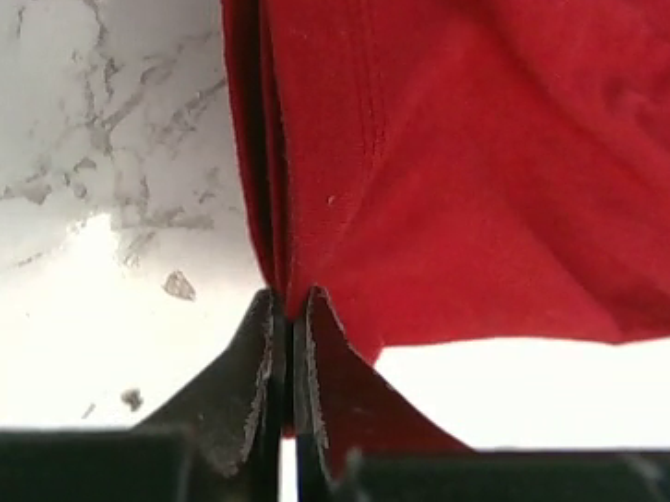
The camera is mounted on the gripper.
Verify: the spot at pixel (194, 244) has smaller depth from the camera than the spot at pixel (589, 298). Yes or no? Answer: yes
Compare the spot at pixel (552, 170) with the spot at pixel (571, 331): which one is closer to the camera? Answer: the spot at pixel (552, 170)
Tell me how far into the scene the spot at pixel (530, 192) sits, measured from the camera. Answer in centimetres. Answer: about 23.6 cm
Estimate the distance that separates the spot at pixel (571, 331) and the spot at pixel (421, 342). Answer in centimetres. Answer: about 6.9 cm
